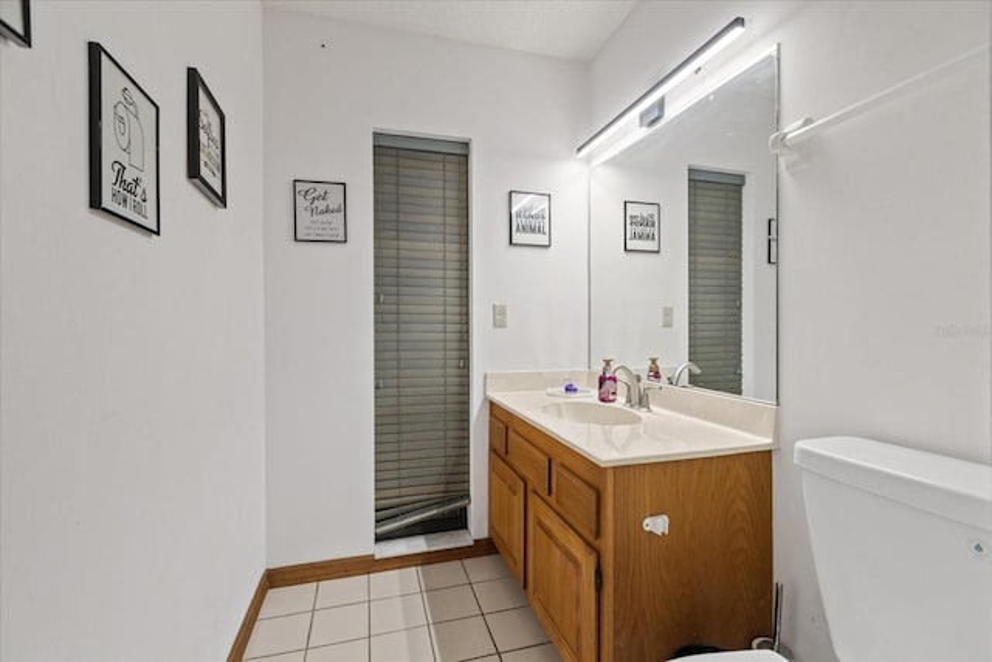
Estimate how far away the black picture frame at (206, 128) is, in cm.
126.7
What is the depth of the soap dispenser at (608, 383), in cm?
200.8
